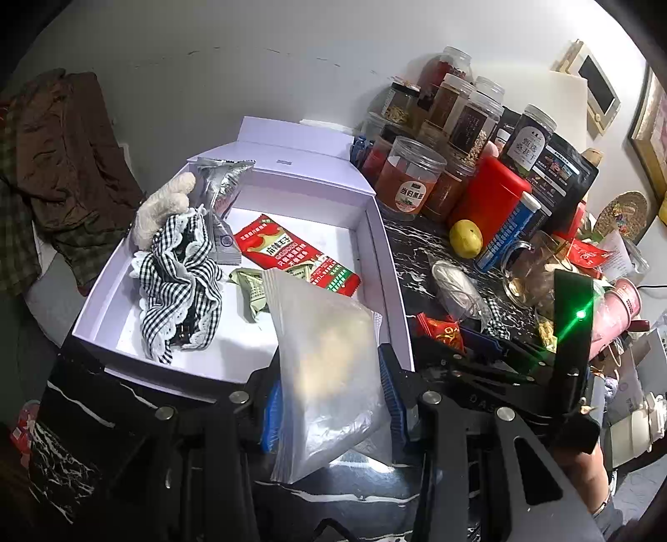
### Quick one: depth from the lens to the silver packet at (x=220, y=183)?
21.4 centimetres

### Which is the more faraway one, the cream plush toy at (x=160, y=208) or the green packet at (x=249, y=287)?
the green packet

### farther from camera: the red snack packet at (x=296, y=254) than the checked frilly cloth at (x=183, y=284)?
yes

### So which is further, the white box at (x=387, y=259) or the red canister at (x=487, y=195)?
the red canister

